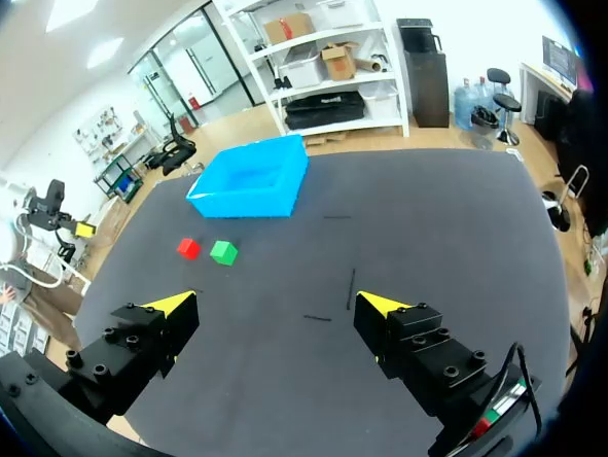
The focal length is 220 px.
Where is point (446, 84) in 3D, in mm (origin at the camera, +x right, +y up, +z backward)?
(1185, 1113, -1172)

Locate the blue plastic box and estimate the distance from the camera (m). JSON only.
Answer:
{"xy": [249, 177], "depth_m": 0.502}

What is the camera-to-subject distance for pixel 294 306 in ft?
0.92

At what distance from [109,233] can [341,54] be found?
3.70m

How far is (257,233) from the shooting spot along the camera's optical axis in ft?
1.26

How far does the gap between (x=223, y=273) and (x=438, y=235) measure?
13.67 inches

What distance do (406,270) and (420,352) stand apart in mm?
223

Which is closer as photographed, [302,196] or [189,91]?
[302,196]

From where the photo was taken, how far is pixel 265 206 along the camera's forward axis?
37.2 centimetres

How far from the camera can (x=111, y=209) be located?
2381 millimetres

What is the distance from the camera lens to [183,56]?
2.50 m

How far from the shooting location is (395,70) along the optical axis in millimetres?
1167

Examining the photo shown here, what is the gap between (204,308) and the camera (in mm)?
317

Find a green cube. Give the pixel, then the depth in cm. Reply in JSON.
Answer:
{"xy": [222, 252], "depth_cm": 34.2}

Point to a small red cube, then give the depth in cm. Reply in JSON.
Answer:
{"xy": [187, 248], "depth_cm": 37.9}

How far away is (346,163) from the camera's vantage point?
1.412 feet

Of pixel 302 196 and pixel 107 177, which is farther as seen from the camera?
pixel 107 177

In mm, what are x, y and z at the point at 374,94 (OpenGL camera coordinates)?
(603, 1074, -1460)

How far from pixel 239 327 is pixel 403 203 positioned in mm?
313

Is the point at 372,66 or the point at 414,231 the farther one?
the point at 372,66
